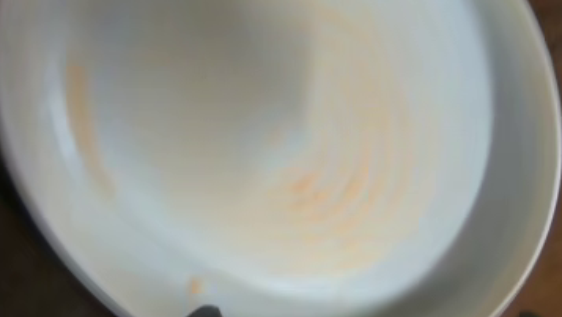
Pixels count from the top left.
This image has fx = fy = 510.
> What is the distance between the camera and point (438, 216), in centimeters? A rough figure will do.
It's 18 centimeters away.
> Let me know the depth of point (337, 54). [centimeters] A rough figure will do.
Depth: 17 centimeters.
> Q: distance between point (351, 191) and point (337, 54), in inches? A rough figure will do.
Roughly 2 inches.
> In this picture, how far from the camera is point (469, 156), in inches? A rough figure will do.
I'd estimate 7 inches.
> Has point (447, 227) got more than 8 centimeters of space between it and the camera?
yes
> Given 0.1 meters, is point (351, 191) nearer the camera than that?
no
